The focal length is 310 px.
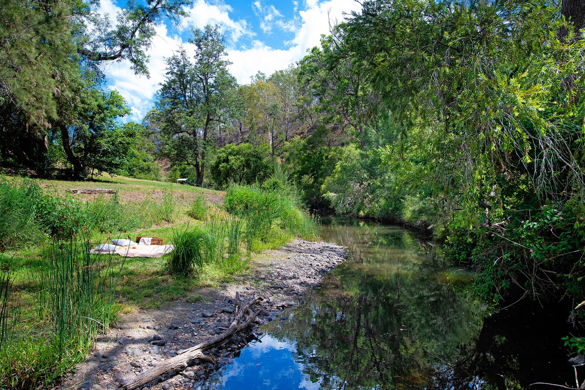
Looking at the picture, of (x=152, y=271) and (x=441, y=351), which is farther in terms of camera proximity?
(x=152, y=271)

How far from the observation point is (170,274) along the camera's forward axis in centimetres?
581

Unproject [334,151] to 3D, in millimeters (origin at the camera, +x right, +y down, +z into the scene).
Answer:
(4248, -4352, 31469)

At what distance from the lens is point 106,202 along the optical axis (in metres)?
9.51

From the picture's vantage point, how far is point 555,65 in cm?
404

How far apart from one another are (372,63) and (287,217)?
7.42 m

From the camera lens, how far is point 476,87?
4.05m

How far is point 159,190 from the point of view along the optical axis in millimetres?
14859

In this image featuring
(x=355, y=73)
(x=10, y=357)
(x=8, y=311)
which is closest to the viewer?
(x=10, y=357)

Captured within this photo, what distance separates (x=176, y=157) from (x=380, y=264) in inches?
1036

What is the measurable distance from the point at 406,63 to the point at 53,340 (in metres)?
5.90

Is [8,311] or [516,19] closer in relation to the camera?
[8,311]

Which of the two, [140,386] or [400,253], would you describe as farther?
[400,253]

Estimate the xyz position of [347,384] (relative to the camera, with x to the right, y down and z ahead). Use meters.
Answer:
(0.64, 2.19, 3.59)

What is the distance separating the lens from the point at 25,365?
2703 millimetres

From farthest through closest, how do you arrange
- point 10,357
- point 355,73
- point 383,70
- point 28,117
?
point 28,117, point 355,73, point 383,70, point 10,357

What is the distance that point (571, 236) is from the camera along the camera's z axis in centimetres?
371

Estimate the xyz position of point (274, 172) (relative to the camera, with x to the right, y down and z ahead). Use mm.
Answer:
(-1684, -2102, 28641)

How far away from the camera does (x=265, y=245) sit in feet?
31.4

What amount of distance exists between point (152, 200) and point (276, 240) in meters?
5.43

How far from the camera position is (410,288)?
23.4ft

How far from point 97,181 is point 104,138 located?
2.34 meters

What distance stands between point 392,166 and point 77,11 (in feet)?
43.1
